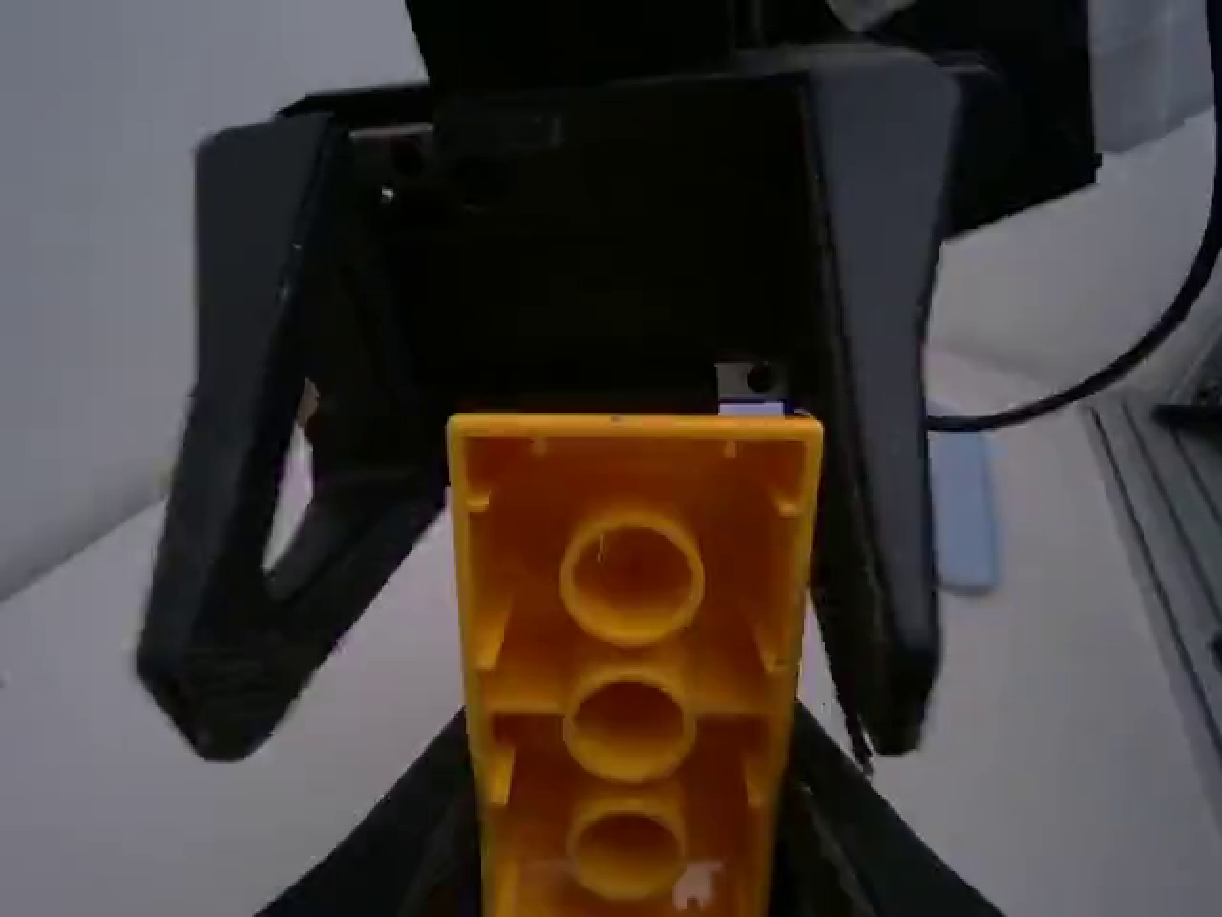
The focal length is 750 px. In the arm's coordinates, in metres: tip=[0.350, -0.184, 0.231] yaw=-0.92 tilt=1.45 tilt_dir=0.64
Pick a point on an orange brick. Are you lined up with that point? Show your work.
Orange brick: pixel (631, 660)
Spot straight below the gripper: (631, 736)
Offset right in the image ≈ -0.003 m
Offset up in the image ≈ -0.011 m, ignoring height (the point only appears above the landing spot because of the viewpoint)
Image right, in the arm's axes = (cos(yaw), sin(yaw)) = (cos(-0.92), sin(-0.92)) = (0.606, -0.796)
Image up, in the arm's axes = (-sin(yaw), cos(yaw)) = (0.796, 0.606)
Move = offset right × image right + offset up × image up = -0.003 × (0.606, -0.796) + (-0.011) × (0.796, 0.606) = (-0.011, -0.004) m
Goal = tip + move = (0.350, -0.184) + (-0.011, -0.004) = (0.339, -0.188) m
Length of the move = √((-0.011)² + (-0.004)²) = 0.012 m
Lined up (within 0.02 m)? 0.012 < 0.02, so yes
